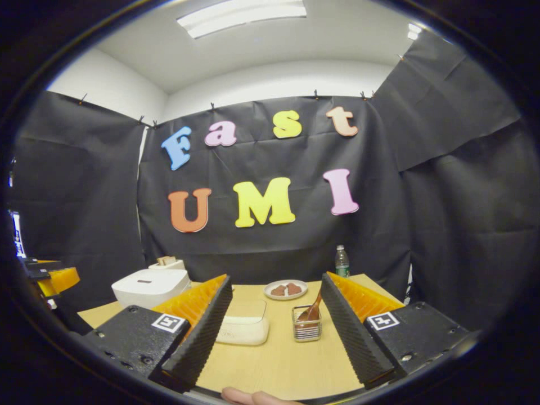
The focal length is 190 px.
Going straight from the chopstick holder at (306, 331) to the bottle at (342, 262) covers 16 in.
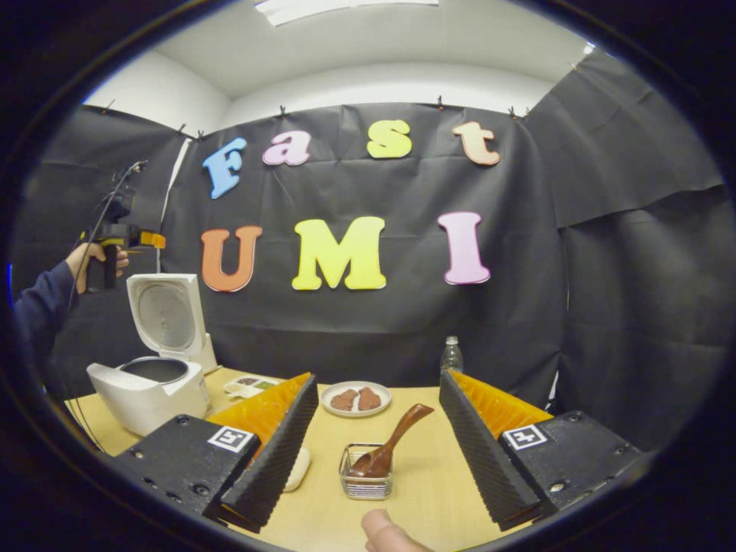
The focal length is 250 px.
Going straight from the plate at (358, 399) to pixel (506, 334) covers 23 in.
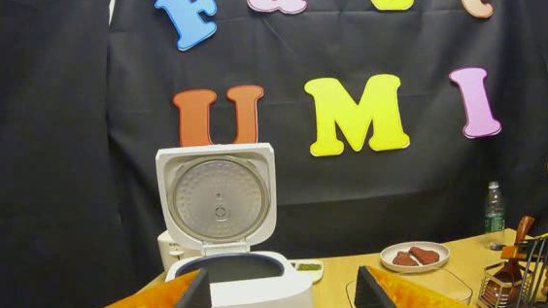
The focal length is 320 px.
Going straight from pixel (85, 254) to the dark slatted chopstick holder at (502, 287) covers 43 in.
